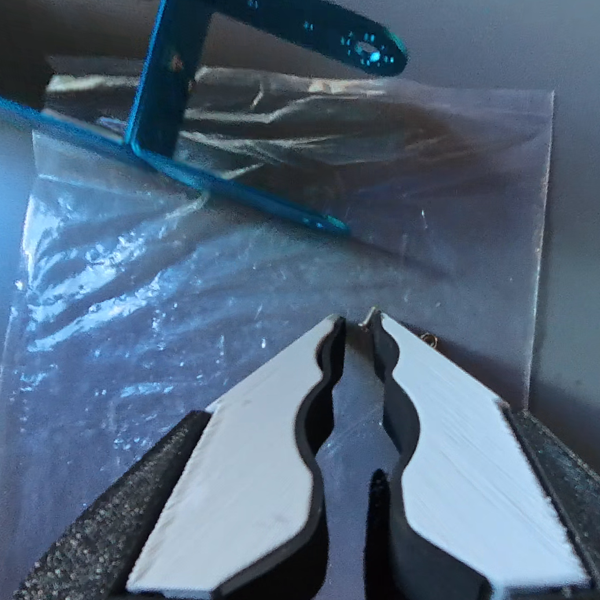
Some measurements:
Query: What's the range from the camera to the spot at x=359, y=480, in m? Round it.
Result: 0.14 meters
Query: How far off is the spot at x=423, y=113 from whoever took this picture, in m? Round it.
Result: 0.17 meters
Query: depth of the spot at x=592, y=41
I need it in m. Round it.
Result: 0.16 meters
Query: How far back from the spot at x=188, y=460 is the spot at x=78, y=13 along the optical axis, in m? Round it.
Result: 0.12 meters
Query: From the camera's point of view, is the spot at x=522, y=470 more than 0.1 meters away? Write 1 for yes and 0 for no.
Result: 0
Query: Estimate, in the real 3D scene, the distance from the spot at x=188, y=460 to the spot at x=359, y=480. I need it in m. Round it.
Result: 0.08 meters
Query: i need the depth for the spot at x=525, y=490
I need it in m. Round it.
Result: 0.07 meters
